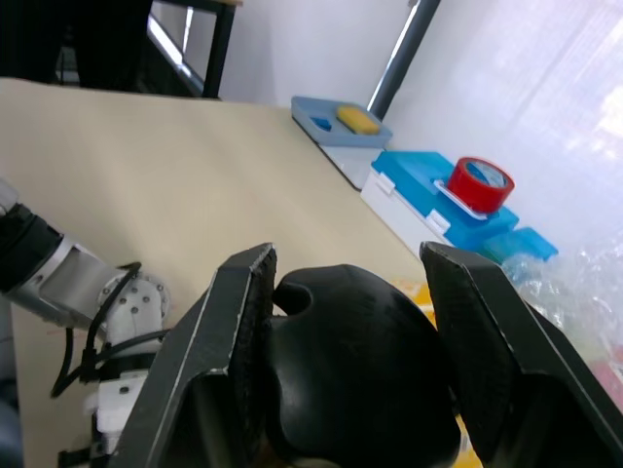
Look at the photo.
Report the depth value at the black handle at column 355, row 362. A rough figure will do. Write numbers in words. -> Seventy-one millimetres.
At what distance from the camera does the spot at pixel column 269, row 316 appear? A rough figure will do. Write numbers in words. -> Eighty-seven millimetres.
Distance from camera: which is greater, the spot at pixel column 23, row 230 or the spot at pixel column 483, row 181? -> The spot at pixel column 483, row 181.
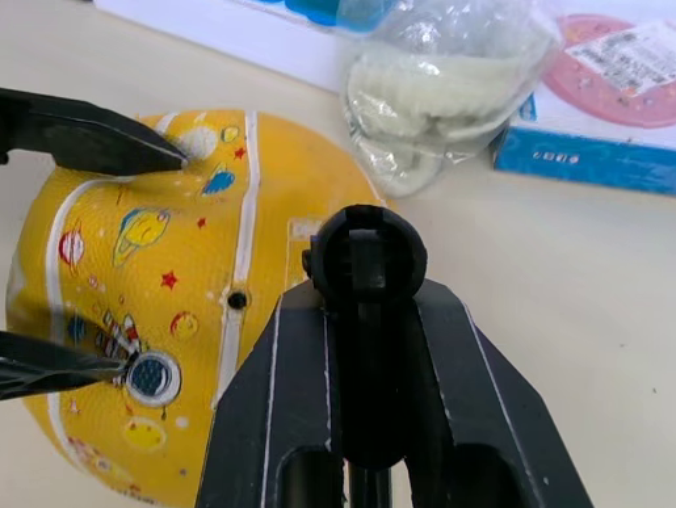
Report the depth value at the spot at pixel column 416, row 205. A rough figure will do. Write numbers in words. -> Three hundred ninety-seven millimetres.
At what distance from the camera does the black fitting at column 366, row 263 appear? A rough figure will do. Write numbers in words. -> Eighty millimetres.
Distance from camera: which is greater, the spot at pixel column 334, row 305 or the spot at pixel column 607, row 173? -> The spot at pixel column 607, row 173.
